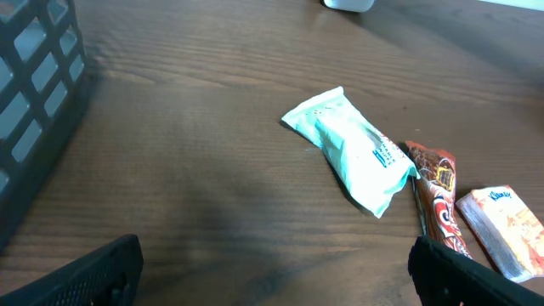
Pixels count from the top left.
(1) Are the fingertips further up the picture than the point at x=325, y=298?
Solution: yes
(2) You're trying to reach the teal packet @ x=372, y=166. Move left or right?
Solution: right
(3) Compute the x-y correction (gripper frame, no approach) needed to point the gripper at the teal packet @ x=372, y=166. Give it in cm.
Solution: right 8.3; down 3.8
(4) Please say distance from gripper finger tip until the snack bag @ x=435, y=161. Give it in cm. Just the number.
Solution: 22.1
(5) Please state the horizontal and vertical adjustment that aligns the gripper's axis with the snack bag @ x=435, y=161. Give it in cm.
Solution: right 15.1; down 4.6
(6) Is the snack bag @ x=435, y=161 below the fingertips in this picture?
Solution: no
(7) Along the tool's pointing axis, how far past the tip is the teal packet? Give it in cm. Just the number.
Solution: 13.0
